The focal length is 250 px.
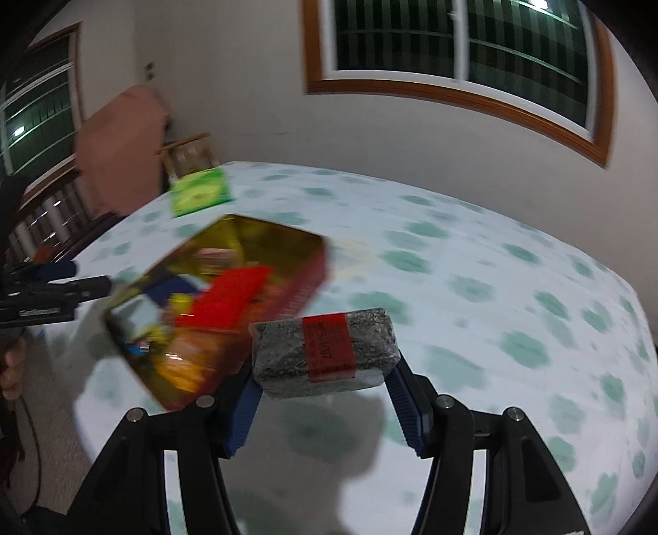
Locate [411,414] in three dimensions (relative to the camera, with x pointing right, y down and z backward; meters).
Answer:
(0.029, 0.044, -0.074)

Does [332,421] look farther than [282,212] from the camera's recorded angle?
No

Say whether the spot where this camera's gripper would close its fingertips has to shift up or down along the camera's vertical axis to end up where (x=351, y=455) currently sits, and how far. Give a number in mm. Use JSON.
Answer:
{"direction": "down", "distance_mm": 94}

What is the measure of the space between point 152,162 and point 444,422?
7.822ft

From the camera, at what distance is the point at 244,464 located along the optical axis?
15.4 centimetres

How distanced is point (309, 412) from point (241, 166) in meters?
0.729

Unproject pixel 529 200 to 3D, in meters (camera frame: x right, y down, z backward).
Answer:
(0.930, -0.383, -0.813)

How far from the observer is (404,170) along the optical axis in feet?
3.558

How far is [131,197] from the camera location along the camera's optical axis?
1.569 m

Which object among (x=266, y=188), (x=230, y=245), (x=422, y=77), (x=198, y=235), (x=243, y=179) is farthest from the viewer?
(x=422, y=77)

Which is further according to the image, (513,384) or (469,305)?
(469,305)

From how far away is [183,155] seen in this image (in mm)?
1434

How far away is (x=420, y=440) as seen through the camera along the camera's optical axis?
0.210 feet

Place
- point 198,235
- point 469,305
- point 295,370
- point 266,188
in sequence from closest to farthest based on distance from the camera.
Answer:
point 295,370
point 469,305
point 198,235
point 266,188

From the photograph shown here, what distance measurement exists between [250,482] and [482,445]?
16.8 cm

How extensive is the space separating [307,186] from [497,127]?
91.1 centimetres

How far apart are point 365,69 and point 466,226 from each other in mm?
1032

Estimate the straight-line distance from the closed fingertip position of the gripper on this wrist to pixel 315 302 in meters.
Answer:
0.150

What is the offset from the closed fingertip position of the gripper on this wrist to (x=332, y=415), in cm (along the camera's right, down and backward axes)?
(0.5, 7.0, -5.8)

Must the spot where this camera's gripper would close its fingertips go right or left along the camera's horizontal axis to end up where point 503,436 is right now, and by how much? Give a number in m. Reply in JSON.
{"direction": "right", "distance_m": 0.055}

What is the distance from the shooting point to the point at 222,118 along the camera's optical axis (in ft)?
4.596

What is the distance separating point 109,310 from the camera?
0.211 m

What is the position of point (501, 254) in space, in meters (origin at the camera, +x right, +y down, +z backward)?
(0.286, -0.048, -0.333)

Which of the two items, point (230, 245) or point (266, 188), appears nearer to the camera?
point (230, 245)

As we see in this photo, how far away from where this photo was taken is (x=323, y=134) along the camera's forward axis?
1.171 meters

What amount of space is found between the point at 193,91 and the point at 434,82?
174.0cm

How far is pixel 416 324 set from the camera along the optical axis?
250mm
